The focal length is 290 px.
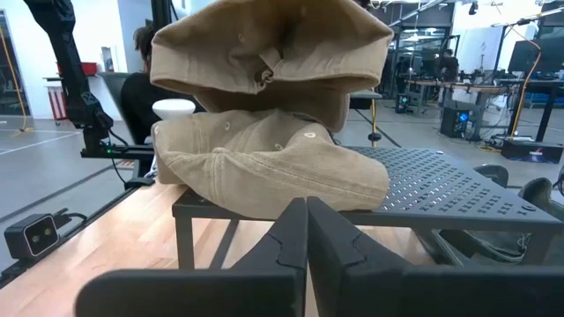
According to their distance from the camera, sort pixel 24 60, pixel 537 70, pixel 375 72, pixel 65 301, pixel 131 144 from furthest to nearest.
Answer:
pixel 24 60 → pixel 537 70 → pixel 131 144 → pixel 65 301 → pixel 375 72

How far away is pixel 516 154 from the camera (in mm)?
3312

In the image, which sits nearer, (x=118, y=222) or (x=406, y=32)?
(x=118, y=222)

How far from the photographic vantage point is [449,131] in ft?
13.20

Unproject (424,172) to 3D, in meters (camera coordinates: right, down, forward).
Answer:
(0.161, 0.014, 0.324)

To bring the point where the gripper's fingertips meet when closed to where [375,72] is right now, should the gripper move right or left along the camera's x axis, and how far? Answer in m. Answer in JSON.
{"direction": "right", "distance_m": 0.060}

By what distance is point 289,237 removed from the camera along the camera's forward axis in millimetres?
72

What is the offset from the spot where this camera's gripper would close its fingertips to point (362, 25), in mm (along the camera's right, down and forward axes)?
(50, -121, 106)

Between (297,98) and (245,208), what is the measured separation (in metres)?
0.14

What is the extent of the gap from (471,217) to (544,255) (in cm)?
7.1

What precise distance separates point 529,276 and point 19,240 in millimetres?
500

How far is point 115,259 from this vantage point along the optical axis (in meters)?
0.39

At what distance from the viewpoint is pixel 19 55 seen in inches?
159.10

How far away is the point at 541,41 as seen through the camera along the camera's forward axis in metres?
3.38

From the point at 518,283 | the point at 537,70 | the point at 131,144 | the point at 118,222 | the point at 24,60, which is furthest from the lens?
the point at 24,60

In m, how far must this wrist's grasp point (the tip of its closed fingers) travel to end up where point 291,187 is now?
0.10

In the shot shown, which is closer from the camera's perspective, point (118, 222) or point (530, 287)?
point (530, 287)

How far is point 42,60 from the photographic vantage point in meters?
4.11

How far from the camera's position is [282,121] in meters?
0.27

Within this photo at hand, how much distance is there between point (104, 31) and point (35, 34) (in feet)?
3.28

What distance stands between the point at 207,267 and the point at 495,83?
4522 mm

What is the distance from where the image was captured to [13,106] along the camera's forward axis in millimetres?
4252

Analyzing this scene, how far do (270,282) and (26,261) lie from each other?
19.28 inches

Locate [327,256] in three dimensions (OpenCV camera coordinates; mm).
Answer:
(12, 25, 74)

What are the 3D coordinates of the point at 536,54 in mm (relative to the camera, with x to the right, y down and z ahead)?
(3047, -1270, 3399)

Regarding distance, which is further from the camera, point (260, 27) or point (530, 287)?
point (260, 27)

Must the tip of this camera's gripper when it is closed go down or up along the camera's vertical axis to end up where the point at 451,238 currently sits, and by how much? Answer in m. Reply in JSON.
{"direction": "down", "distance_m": 0.097}
